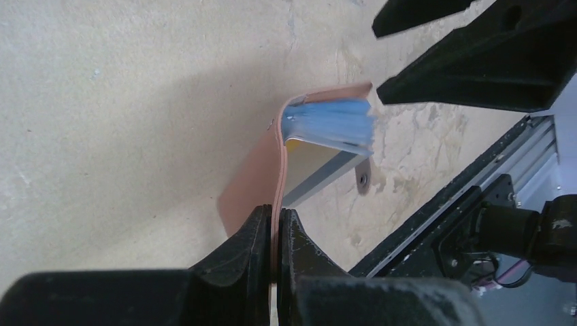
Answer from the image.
Tell me how much more distant point (130, 32) is than point (15, 36).
1. 1 inch 2. 2 inches
-> 1
Tell me how much more distant point (493, 131) is than point (226, 70).
1. 3 inches 2. 5 inches 3. 9 inches 4. 2 inches
-> 3
Tell me how much more distant point (207, 96) is than point (45, 176).
1. 4 inches 2. 8 inches 3. 1 inch 4. 2 inches
-> 4
Give me the range from the camera to point (364, 144).
1. 7 inches 2. 2 inches 3. 3 inches 4. 1 inch
-> 1
